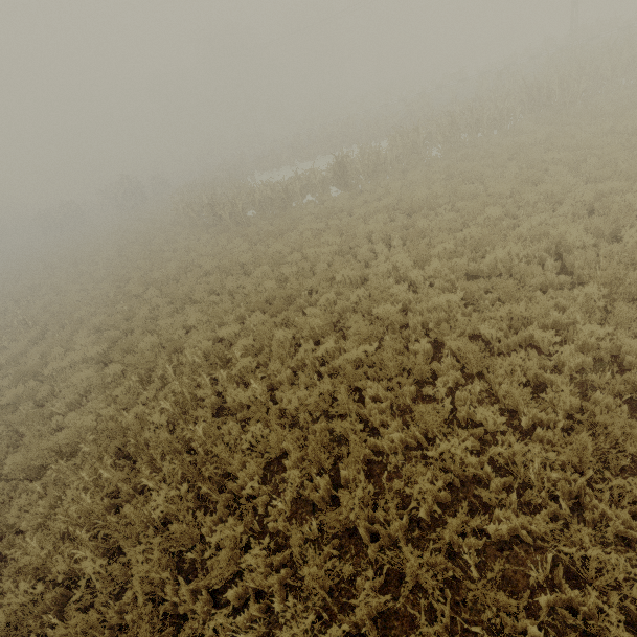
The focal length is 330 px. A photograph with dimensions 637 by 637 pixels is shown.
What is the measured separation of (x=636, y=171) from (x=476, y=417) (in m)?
8.92

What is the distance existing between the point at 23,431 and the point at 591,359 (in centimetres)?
1264

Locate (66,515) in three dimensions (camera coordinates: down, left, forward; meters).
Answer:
(3.29, 4.21, 5.73)

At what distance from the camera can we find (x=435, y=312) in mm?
7041

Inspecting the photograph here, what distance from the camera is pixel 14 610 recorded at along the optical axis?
4.81 m

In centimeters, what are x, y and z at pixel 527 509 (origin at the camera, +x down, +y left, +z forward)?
(239, -262, 415)

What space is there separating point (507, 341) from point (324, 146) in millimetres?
27562

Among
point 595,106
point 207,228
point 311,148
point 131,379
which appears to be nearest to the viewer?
point 131,379

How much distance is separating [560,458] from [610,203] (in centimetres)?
762

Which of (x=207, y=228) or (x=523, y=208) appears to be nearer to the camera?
(x=523, y=208)

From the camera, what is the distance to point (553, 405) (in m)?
4.93

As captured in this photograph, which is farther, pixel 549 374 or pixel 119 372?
pixel 119 372

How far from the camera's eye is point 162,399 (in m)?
7.36

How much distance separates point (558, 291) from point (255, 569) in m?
7.06

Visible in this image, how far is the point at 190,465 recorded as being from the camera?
5.98 m

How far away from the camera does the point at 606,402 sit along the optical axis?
4.59 metres

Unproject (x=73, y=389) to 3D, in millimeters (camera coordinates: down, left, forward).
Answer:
(2047, 7066, 9851)

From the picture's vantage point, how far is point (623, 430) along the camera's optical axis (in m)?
3.97

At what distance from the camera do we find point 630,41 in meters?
19.1

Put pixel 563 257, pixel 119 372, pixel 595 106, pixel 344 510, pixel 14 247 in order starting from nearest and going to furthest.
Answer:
1. pixel 344 510
2. pixel 563 257
3. pixel 119 372
4. pixel 595 106
5. pixel 14 247

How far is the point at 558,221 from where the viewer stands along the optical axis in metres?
8.40

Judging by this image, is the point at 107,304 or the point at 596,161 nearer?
the point at 596,161
